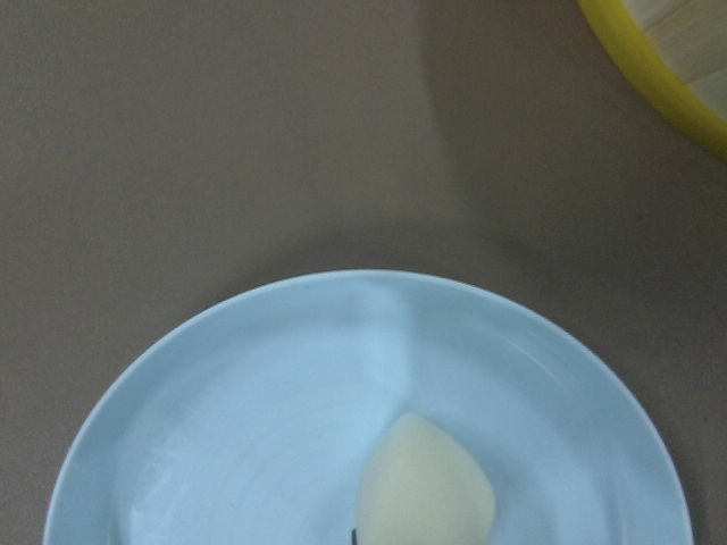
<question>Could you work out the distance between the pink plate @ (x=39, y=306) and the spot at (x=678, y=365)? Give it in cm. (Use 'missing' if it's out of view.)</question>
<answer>missing</answer>
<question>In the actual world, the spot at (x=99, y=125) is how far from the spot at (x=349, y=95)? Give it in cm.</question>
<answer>7.8 centimeters.</answer>
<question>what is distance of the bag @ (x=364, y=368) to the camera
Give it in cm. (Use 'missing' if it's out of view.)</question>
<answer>missing</answer>
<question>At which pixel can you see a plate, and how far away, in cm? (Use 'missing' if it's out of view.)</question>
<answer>(x=226, y=397), 16.4 centimeters</answer>
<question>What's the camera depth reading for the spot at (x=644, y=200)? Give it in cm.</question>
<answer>16.4 centimeters.</answer>
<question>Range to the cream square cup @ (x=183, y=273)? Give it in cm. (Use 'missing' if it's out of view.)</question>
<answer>missing</answer>
